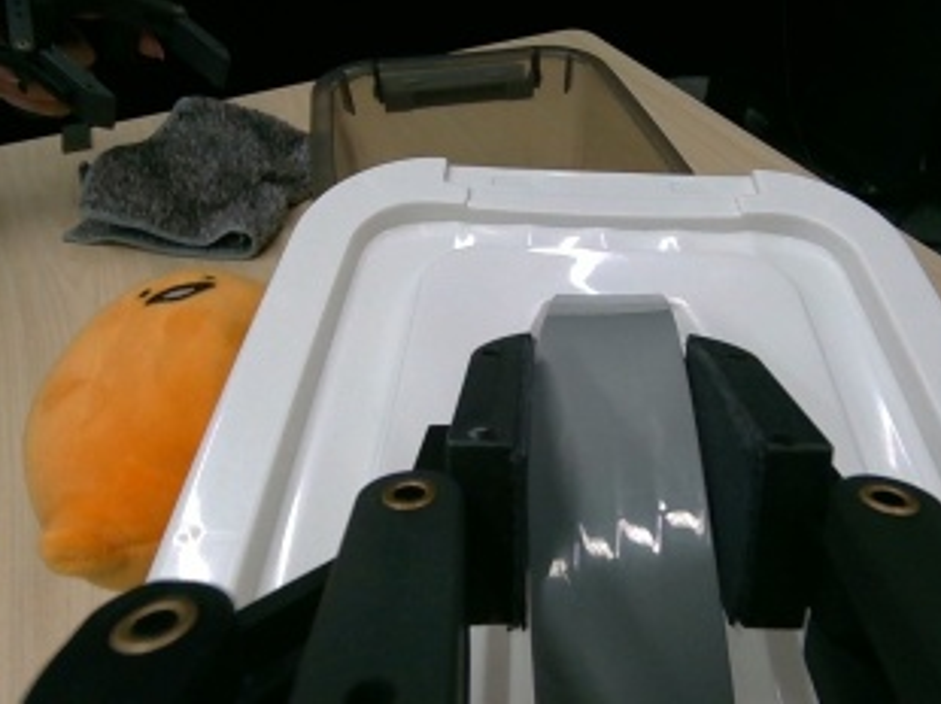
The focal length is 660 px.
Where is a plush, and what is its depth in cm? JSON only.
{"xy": [129, 392], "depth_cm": 23.7}
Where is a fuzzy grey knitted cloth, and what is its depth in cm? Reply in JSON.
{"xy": [192, 192], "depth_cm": 45.0}
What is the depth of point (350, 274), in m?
0.167
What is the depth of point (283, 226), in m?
0.476
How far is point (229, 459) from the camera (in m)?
0.112
